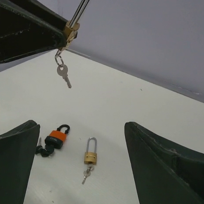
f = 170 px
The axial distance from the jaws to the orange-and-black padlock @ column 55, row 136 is 13.9 cm.
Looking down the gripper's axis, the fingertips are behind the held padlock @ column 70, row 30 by 8.3 cm.
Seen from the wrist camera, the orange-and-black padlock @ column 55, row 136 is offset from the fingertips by 7.1 cm to the left.
